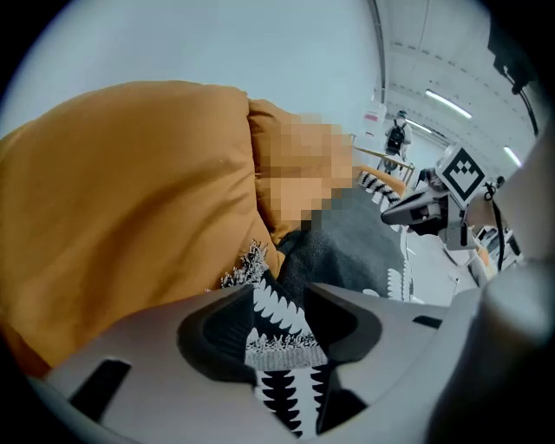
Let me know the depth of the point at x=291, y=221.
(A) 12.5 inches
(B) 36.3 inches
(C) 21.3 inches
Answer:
(A) 12.5 inches
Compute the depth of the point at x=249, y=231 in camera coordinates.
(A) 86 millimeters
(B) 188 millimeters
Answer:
(B) 188 millimeters
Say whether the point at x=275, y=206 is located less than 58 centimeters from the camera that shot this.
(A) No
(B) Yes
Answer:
(B) Yes
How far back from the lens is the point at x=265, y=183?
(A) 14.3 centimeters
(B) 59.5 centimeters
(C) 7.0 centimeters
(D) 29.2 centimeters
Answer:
(D) 29.2 centimeters
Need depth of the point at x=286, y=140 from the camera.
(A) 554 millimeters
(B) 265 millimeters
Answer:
(B) 265 millimeters
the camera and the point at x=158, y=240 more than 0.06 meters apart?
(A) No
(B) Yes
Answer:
(B) Yes
